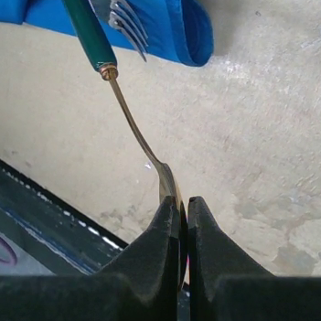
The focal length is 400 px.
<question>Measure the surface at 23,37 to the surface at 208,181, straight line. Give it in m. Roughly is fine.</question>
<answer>around 0.18m</answer>
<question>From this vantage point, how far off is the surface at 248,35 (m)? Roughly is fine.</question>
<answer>around 0.20m</answer>
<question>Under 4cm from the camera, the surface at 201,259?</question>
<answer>no</answer>
